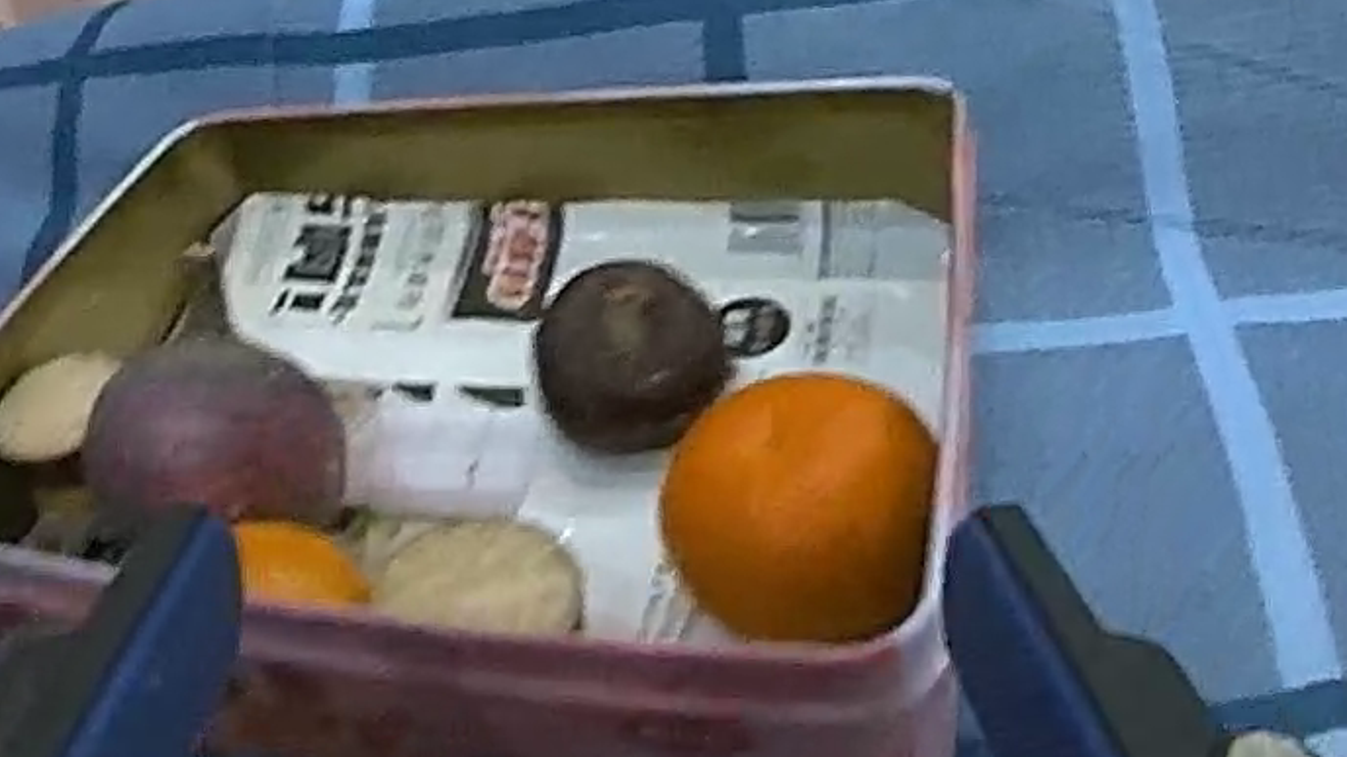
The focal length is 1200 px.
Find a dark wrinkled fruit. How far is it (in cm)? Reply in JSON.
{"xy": [631, 347], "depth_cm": 23.6}
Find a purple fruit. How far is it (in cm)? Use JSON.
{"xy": [228, 427], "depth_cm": 20.8}
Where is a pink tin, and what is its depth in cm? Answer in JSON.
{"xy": [784, 744], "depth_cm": 14.5}
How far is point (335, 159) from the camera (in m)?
0.309
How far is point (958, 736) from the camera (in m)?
0.171
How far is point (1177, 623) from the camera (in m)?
0.175
